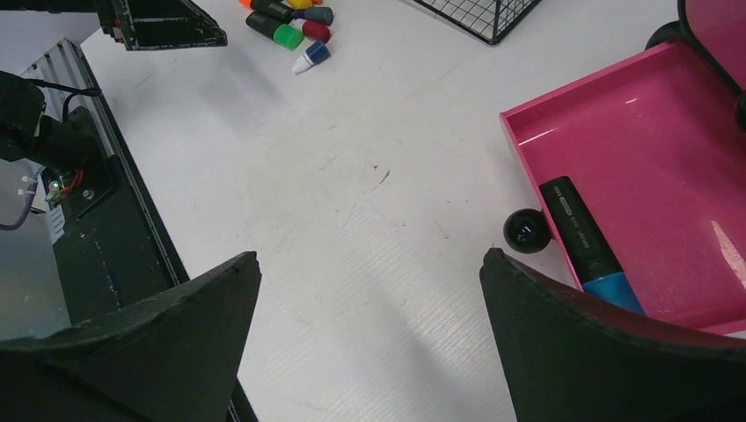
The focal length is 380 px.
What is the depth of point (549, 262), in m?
0.32
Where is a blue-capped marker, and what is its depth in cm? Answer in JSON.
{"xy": [317, 53], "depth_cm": 45.9}
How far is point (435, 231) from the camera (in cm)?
35.3
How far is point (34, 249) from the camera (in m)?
0.51
